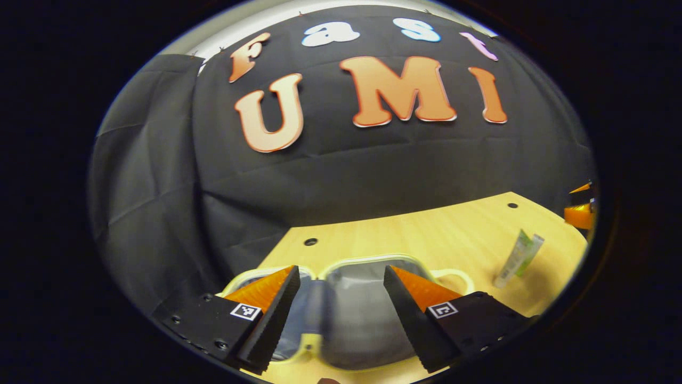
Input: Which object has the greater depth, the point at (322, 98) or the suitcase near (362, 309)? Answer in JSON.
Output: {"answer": "point at (322, 98)"}
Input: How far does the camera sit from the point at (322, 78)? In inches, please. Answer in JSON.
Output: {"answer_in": 18.0}
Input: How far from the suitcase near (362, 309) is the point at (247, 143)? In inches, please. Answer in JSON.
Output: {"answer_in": 29.2}
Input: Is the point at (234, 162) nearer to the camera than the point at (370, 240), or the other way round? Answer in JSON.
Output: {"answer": "point at (370, 240)"}
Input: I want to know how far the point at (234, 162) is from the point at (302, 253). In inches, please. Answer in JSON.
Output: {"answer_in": 21.2}
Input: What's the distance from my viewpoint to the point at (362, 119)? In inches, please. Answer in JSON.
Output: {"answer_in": 20.4}
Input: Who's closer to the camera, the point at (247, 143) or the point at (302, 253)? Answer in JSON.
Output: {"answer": "point at (302, 253)"}
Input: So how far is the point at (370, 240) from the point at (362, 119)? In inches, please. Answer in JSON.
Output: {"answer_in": 17.9}
